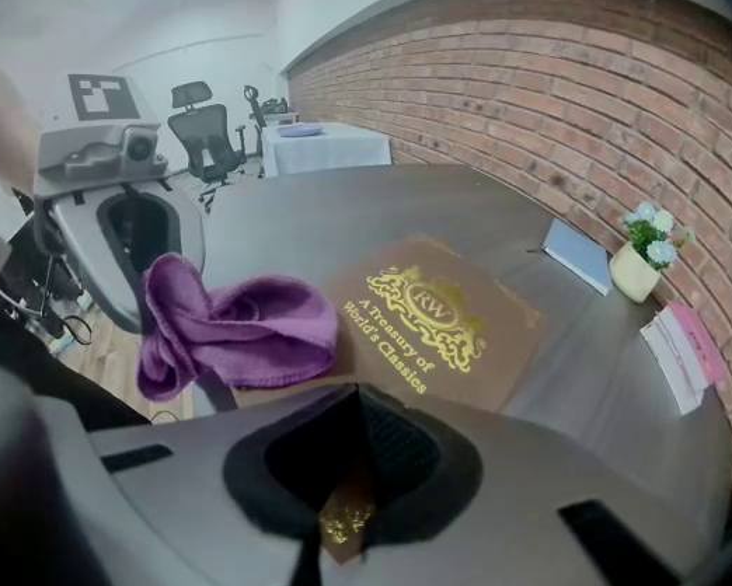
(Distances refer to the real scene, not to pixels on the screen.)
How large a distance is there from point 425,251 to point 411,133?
0.953m

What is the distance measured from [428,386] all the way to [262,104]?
370.9cm

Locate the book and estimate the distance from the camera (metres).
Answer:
(450, 320), 0.148 metres

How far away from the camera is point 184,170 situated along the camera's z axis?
2.537 m

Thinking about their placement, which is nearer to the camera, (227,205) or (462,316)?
(462,316)

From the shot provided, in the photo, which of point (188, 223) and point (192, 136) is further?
point (192, 136)

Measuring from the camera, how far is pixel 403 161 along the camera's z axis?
95.2cm

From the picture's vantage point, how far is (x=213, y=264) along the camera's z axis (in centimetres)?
23.1

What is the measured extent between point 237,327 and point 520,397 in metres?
0.221

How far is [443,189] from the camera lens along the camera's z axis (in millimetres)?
451

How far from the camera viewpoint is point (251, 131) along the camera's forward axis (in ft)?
7.552

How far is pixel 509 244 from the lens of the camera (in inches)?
12.49

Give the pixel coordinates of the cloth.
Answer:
[240,320]

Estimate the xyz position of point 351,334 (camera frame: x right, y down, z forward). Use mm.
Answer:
(-9, 27, 135)

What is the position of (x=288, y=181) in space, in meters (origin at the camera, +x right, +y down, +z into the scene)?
(-0.173, -0.249, 0.417)

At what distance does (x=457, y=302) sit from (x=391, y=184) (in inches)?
14.84

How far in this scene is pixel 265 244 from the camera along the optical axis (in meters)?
0.264

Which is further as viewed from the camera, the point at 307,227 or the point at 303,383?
the point at 307,227

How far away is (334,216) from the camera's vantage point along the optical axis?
0.324m
